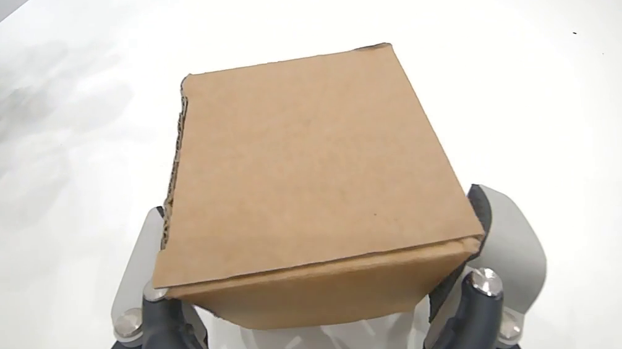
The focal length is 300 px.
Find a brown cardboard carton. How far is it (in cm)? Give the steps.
Position in the image: (304, 172)
Opposite edges: (164, 215), (453, 168)
Apparent size = √((453 − 164)² + (215 − 168)²) = 293 px
Physical size ≈ 8.4 cm
Distance from the camera = focal length × physical size / apparent size = 300 × 8.4 / 293 = 8.6 cm
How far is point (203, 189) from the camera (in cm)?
8.7
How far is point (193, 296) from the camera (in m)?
0.076
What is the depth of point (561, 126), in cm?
20.2
